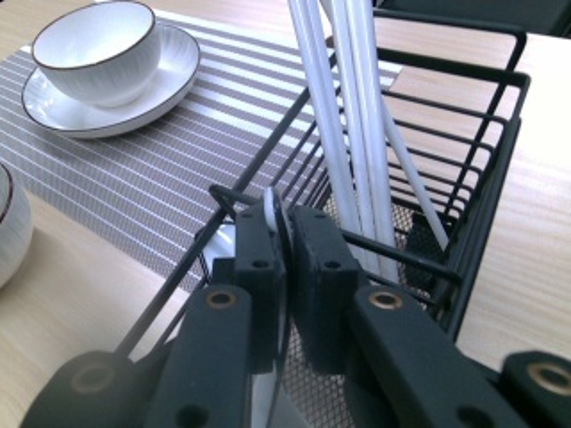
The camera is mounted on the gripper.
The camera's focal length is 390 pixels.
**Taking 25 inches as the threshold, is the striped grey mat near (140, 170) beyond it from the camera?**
no

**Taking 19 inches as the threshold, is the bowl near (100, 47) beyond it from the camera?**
no

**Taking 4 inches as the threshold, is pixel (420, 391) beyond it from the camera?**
no

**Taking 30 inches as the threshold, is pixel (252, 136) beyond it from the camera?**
no

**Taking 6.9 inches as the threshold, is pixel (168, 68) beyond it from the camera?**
yes

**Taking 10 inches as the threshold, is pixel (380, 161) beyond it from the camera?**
no

